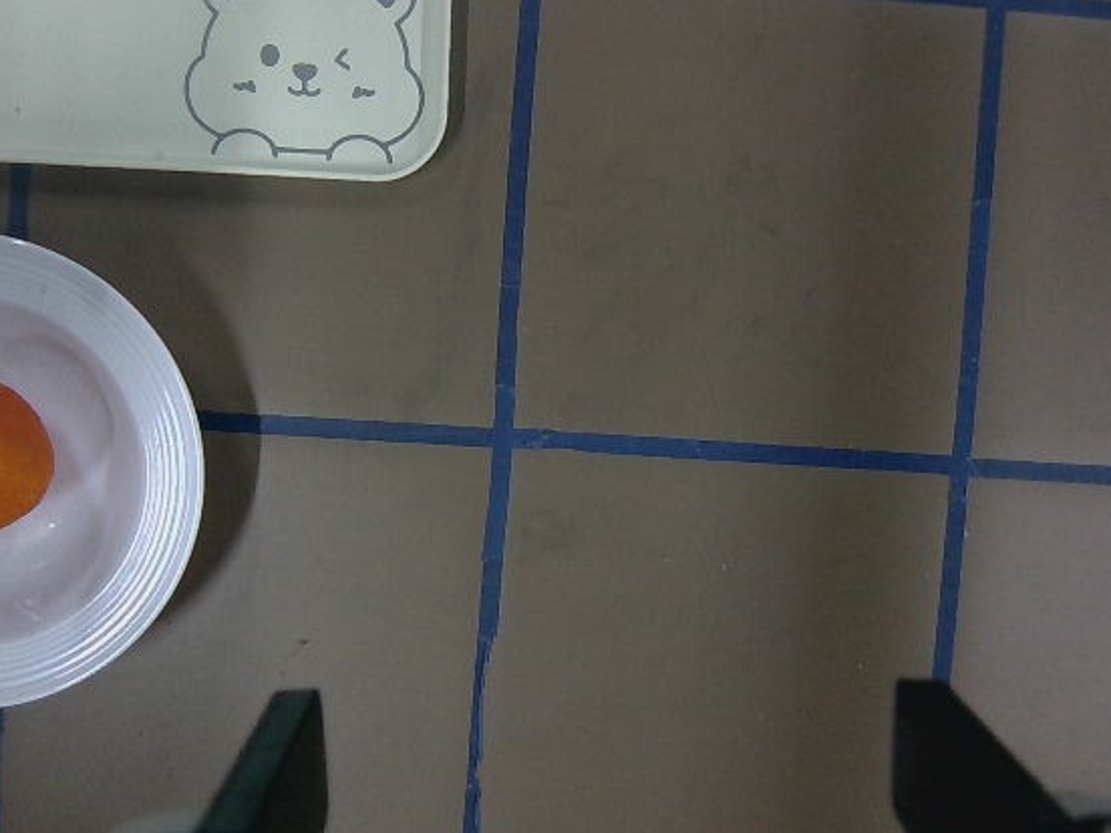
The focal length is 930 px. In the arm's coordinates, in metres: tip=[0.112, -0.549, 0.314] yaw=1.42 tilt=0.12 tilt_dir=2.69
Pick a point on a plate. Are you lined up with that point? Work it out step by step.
Plate: at (155, 487)
Where the gripper would land: (538, 492)
Offset right in the image: about -0.185 m
Offset up in the image: about 0.008 m
Image right, in the arm's axes = (cos(yaw), sin(yaw)) = (cos(1.42), sin(1.42)) = (0.150, 0.989)
Image up, in the arm's axes = (-sin(yaw), cos(yaw)) = (-0.989, 0.150)
Move = offset right * image right + offset up * image up = -0.185 * (0.150, 0.989) + 0.008 * (-0.989, 0.150) = (-0.036, -0.182) m
Target = tip + move = (0.112, -0.549) + (-0.036, -0.182) = (0.076, -0.731) m
Distance to move = sqrt((-0.036)^2 + (-0.182)^2) = 0.186 m
Lined up (within 0.02 m)? 0.186 >= 0.02, so no
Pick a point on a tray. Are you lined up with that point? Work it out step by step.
Tray: at (147, 5)
Where the gripper would land: (538, 492)
Offset right in the image: about -0.190 m
Offset up in the image: about 0.245 m
Image right, in the arm's axes = (cos(yaw), sin(yaw)) = (cos(1.42), sin(1.42)) = (0.150, 0.989)
Image up, in the arm's axes = (-sin(yaw), cos(yaw)) = (-0.989, 0.150)
Move = offset right * image right + offset up * image up = -0.190 * (0.150, 0.989) + 0.245 * (-0.989, 0.150) = (-0.271, -0.151) m
Target = tip + move = (0.112, -0.549) + (-0.271, -0.151) = (-0.159, -0.700) m
Distance to move = sqrt((-0.271)^2 + (-0.151)^2) = 0.310 m
Lined up (within 0.02 m)? 0.310 >= 0.02, so no
